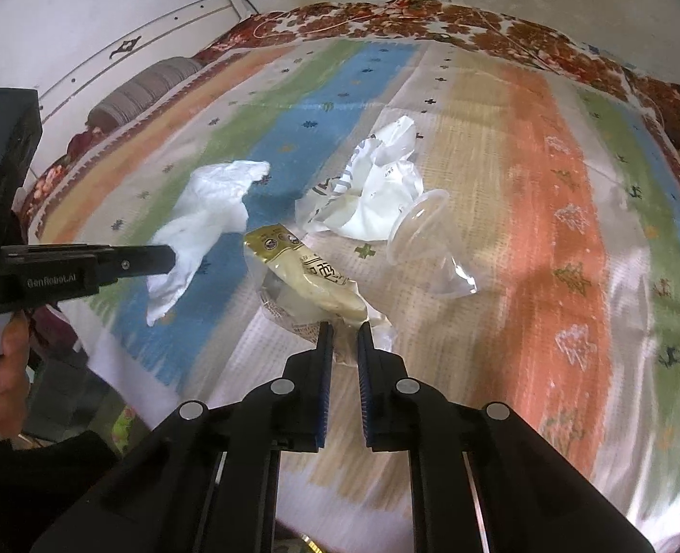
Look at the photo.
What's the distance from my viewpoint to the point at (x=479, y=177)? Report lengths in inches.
10.5 in

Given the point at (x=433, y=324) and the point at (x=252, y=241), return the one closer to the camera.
The point at (x=252, y=241)

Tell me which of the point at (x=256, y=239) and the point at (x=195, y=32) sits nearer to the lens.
The point at (x=256, y=239)

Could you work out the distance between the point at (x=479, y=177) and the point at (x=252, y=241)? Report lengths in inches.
9.6 in

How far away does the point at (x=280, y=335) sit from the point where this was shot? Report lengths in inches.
8.1 in

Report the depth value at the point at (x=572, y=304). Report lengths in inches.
7.4 in

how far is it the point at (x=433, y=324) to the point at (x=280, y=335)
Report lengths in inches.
4.3 in

